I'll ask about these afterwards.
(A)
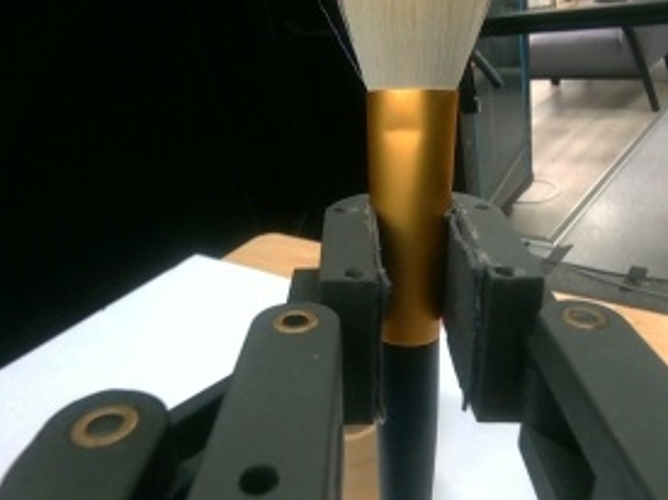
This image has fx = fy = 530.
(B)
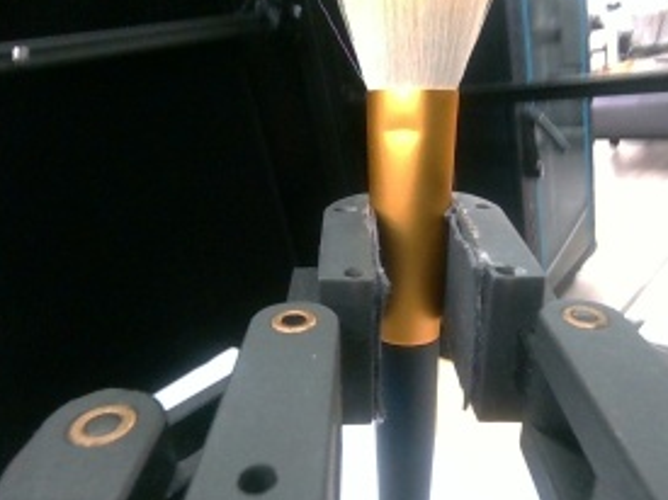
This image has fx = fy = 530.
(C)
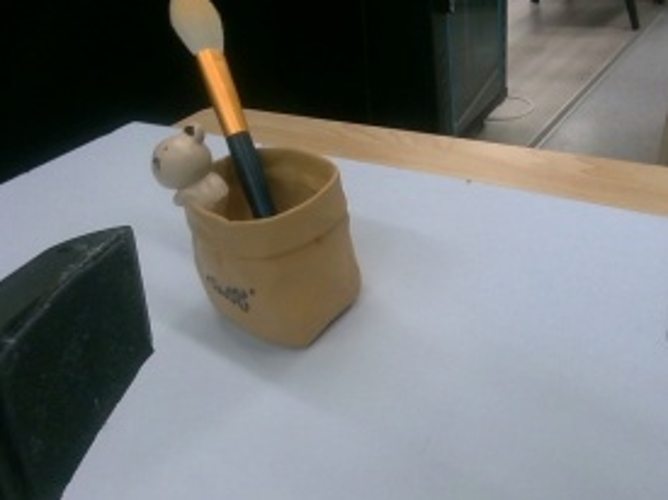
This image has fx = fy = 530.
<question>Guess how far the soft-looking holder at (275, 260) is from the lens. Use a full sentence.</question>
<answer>From where the picture was taken, the soft-looking holder at (275, 260) is about 23.6 centimetres away.</answer>
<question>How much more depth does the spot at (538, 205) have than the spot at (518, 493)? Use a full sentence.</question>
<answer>From the viewpoint, the spot at (538, 205) is farther than the spot at (518, 493) by approximately 14.8 centimetres.</answer>
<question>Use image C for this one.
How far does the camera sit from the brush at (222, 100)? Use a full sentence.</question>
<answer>The estimated depth of the brush at (222, 100) from the camera is 26.8 centimetres.</answer>
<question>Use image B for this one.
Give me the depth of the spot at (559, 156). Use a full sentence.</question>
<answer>From the lens, the spot at (559, 156) is about 166.9 centimetres away.</answer>
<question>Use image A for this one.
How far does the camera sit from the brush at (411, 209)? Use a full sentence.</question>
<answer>The camera's distance to the brush at (411, 209) comes out to 9.7 centimetres.</answer>
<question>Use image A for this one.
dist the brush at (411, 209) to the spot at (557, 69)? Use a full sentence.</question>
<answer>The spot at (557, 69) lies at a distance from the brush at (411, 209) of about 338.1 centimetres.</answer>
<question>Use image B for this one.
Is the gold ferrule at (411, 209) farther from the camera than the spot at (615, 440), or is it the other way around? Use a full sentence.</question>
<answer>From the camera's viewpoint, the farther of the gold ferrule at (411, 209) and the spot at (615, 440) is the gold ferrule at (411, 209).</answer>
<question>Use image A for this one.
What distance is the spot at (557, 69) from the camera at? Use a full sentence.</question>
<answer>The spot at (557, 69) is at a depth of 303.1 centimetres.</answer>
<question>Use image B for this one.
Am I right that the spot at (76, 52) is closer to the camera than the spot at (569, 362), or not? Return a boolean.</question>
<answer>False</answer>
